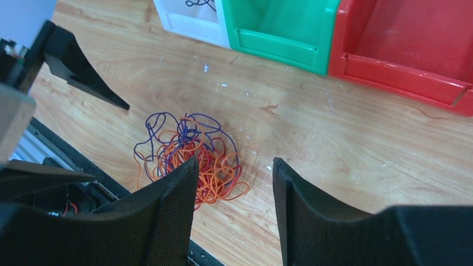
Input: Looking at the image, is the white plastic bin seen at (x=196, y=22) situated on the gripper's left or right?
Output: Should be left.
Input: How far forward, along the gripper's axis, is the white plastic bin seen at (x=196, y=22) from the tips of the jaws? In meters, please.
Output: 0.225 m from the fingertips.
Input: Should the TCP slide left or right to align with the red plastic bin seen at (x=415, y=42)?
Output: The red plastic bin seen at (x=415, y=42)? right.
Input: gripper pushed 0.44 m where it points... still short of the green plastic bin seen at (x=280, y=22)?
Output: no
